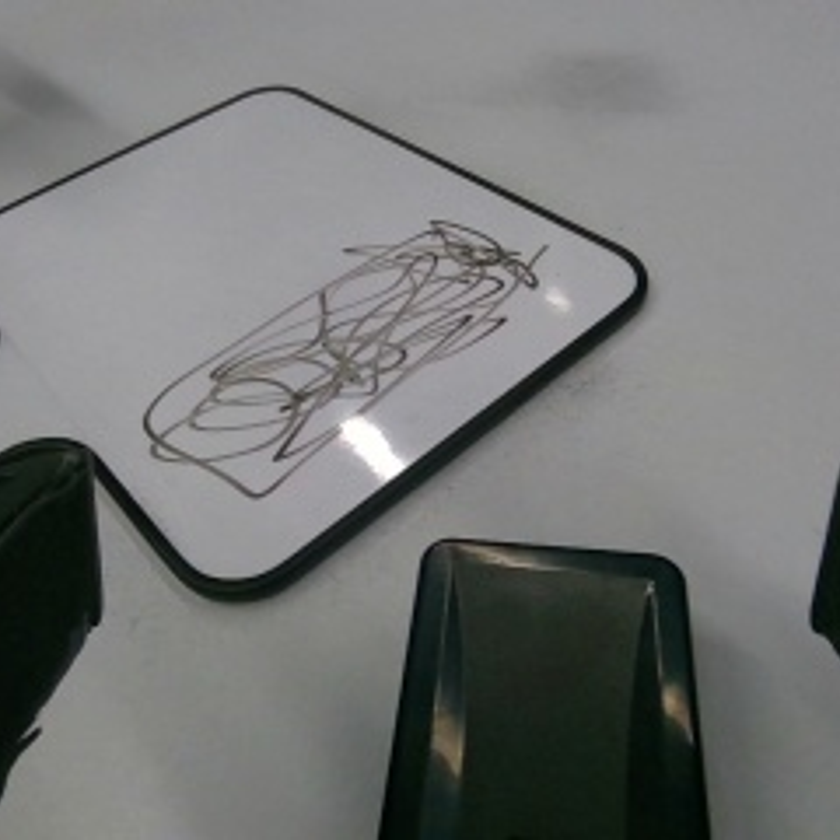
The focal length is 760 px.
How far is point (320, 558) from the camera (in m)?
0.17
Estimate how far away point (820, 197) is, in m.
0.25
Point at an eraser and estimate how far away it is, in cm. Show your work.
Position in the image: (547, 691)
Edges: (404, 689), (694, 689)
Span in pixels = 694 − 404 = 290 px
Actual span ≈ 4.8 cm
Distance from the camera = focal length × actual span ÷ span in pixels = 760 × 4.8 ÷ 290 = 12.6 cm
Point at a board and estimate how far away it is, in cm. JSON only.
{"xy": [215, 299], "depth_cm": 24.1}
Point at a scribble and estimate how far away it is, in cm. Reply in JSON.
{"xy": [344, 358], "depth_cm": 21.5}
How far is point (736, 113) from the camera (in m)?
0.28
